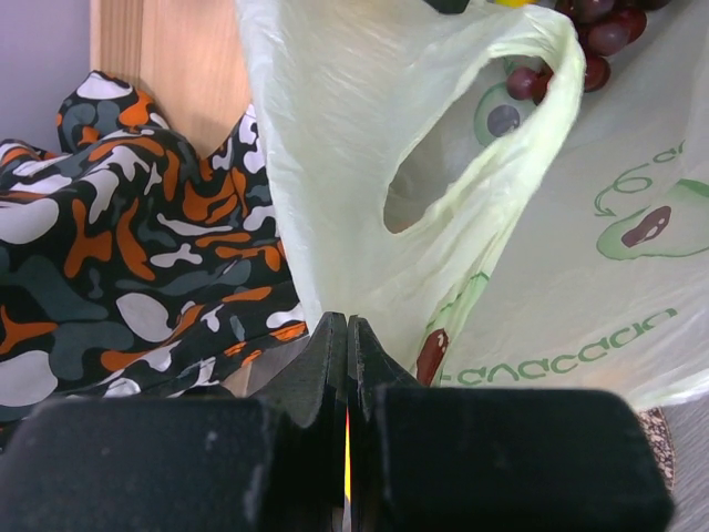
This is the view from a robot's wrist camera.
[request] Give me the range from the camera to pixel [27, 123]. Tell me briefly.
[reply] The depth of pixel [27, 123] is 44.0 cm.
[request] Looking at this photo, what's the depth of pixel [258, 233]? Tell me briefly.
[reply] From the viewpoint of this photo, pixel [258, 233] is 36.0 cm away.
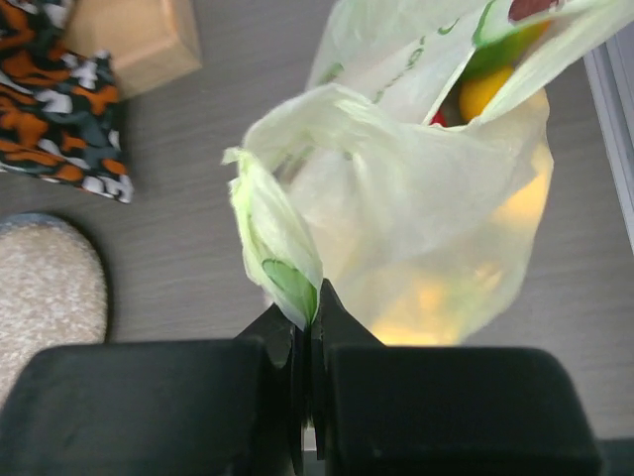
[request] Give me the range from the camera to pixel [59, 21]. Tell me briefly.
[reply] The depth of pixel [59, 21] is 53.9 cm.
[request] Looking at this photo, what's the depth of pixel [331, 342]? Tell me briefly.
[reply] From the viewpoint of this photo, pixel [331, 342] is 8.2 cm away.
